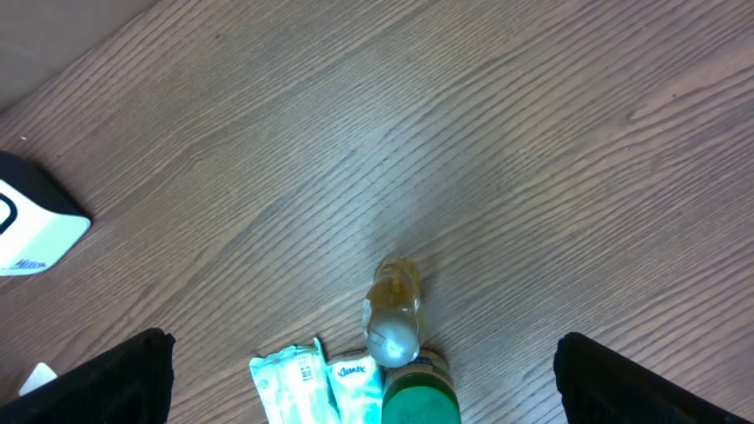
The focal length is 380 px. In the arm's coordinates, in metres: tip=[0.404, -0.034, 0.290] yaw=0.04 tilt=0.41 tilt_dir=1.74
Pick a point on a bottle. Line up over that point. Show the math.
Bottle: pixel (391, 302)
Where the gripper would land: (392, 239)
Error right in the picture ≈ 0.002 m
Error up in the picture ≈ -0.027 m
Picture right, in the arm's axes = (cos(yaw), sin(yaw)) = (cos(0.04), sin(0.04)) = (0.999, 0.040)
Picture up, in the arm's axes = (-sin(yaw), cos(yaw)) = (-0.040, 0.999)
Move = error right × picture right + error up × picture up = 0.002 × (0.999, 0.040) + (-0.027) × (-0.040, 0.999) = (0.003, -0.027) m
Target = tip + move = (0.404, -0.034) + (0.003, -0.027) = (0.407, -0.061) m
Length of the move = √(0.003² + (-0.027)²) = 0.027 m
Lined up to begin with (within 0.02 m)? 0.027 ≥ 0.02, so no
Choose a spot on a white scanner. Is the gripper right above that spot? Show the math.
White scanner: pixel (45, 224)
Where the gripper would land: (392, 239)
Error right in the picture ≈ -0.340 m
Error up in the picture ≈ 0.016 m
Picture right, in the arm's axes = (cos(yaw), sin(yaw)) = (cos(0.04), sin(0.04)) = (0.999, 0.040)
Picture up, in the arm's axes = (-sin(yaw), cos(yaw)) = (-0.040, 0.999)
Move = error right × picture right + error up × picture up = -0.340 × (0.999, 0.040) + 0.016 × (-0.040, 0.999) = (-0.340, 0.002) m
Target = tip + move = (0.404, -0.034) + (-0.340, 0.002) = (0.064, -0.032) m
Length of the move = √((-0.340)² + 0.002²) = 0.340 m
Lined up (within 0.02 m)? 0.340 ≥ 0.02, so no
